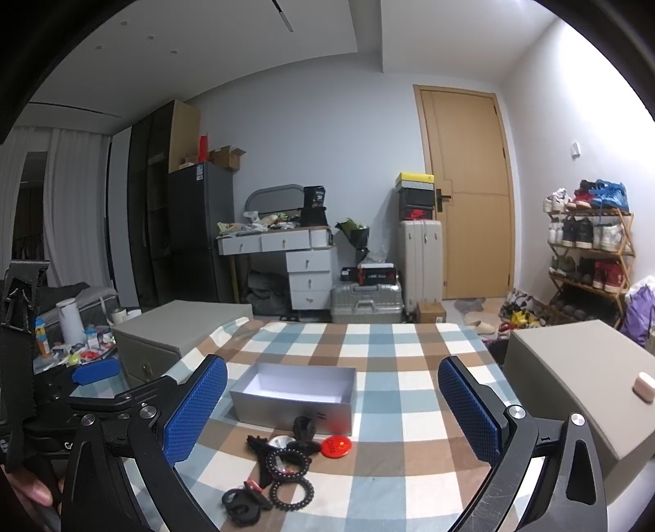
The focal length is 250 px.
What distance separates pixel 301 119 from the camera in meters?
2.064

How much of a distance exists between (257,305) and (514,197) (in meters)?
2.637

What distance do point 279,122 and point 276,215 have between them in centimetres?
103.4

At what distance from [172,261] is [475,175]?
9.864 ft

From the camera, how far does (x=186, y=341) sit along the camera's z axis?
53.8 cm

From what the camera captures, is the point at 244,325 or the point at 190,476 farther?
the point at 244,325

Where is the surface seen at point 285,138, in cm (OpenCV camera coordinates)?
(-46.8, -141.2, 213.0)

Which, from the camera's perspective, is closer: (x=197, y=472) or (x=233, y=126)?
(x=197, y=472)

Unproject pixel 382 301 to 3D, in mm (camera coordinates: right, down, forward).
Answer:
(309, 113, 1604)

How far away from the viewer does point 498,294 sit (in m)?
2.145

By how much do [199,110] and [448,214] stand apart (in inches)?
118.18

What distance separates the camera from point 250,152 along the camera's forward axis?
7.249 feet

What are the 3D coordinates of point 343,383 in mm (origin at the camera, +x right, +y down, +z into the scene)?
(15, 164, 396)

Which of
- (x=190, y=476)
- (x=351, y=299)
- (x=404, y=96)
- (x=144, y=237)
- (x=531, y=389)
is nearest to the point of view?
(x=190, y=476)

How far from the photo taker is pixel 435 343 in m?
0.567

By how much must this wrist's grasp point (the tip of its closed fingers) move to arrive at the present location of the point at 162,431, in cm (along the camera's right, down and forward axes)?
(-5.6, 1.1, -7.3)

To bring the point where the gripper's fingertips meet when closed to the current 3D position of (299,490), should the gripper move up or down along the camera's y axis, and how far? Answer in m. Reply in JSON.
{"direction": "down", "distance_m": 0.206}

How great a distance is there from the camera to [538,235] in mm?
1662

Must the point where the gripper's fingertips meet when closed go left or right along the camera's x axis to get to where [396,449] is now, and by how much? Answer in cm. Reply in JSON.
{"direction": "right", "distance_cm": 8.3}

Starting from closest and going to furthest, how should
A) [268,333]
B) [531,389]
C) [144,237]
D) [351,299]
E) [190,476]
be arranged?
[190,476]
[531,389]
[268,333]
[351,299]
[144,237]

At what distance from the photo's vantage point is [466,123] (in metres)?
1.828

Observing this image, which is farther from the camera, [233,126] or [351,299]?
[233,126]

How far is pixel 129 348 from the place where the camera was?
58.4cm

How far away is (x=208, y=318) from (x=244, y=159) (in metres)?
2.120

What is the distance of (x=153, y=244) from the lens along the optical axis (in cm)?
215.0

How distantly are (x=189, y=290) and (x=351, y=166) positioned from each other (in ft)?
6.216

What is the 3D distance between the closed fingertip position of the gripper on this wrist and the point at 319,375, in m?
0.297
